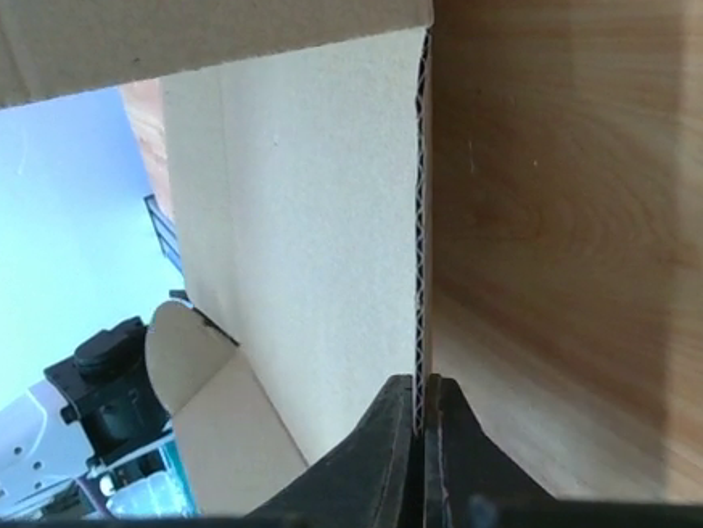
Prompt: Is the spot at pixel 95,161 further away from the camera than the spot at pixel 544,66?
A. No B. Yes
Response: B

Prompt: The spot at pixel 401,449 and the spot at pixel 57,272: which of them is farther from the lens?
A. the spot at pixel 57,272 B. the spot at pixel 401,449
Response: A

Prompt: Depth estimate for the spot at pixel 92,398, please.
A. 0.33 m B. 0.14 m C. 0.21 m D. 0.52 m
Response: D

